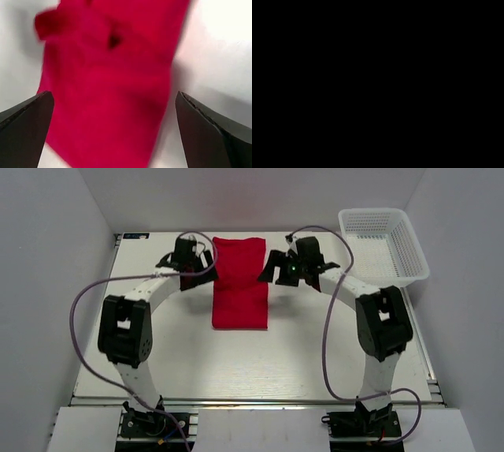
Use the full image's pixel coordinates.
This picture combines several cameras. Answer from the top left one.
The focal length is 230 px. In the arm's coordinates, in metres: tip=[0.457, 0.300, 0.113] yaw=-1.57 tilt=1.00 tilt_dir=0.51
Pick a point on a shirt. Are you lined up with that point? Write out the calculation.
Shirt: at (124, 44)
Spot straight below the gripper: (172, 84)
Gap right in the picture: about -0.052 m
Gap up in the picture: about 0.039 m
Picture right, in the arm's axes = (cos(yaw), sin(yaw)) = (cos(-1.57), sin(-1.57)) = (0.001, -1.000)
Picture up, in the arm's axes = (-sin(yaw), cos(yaw)) = (1.000, 0.001)
Move = gap right * picture right + gap up * picture up = -0.052 * (0.001, -1.000) + 0.039 * (1.000, 0.001) = (0.039, 0.052) m
Goal = tip + move = (0.457, 0.300) + (0.039, 0.052) = (0.496, 0.352) m
Length of the move = sqrt(0.039^2 + 0.052^2) = 0.065 m
Lined up (within 0.02 m)? 0.065 >= 0.02, so no
